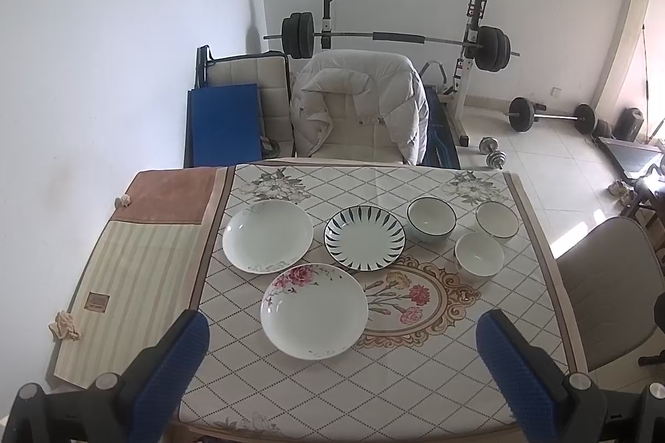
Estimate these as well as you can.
Q1. Which side is the striped plate at (364, 237) on compared to the white bowl at (478, 255) in the image, right or left?
A1. left

Q2. Is the 40 centimeters finger gap wide enough to fit the striped plate at (364, 237)?
A2. yes

Q3. Relative to the dark-rimmed bowl at (430, 218), is the plain white plate at (268, 234) on the left or the right in the image?
A3. left

Q4. Tell me whether the white jacket at (360, 106) needs to go down or up in the image to reach the plain white plate at (268, 234).
A4. down

Q5. In this image, would the dark-rimmed bowl at (430, 218) be right or left of the flowered plate at (315, 310)?
A5. right

